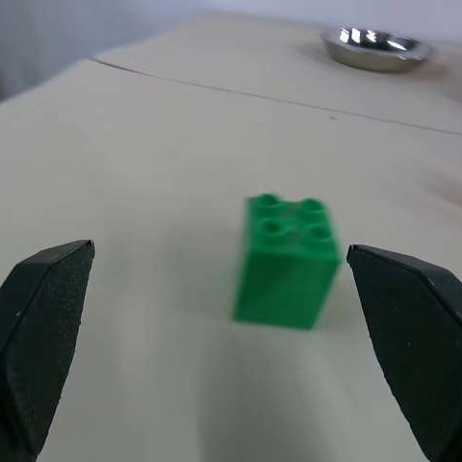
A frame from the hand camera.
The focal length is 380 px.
Q: Quick one: is the green cube under 60 mm wide? True or false?
A: True.
Q: What does the green cube measure lengthwise? Give it in millimetres.
A: I'd put the green cube at 48 mm.
Q: Checking: how far is the green cube from my camera right now? Give it in millimetres.
A: 127 mm.
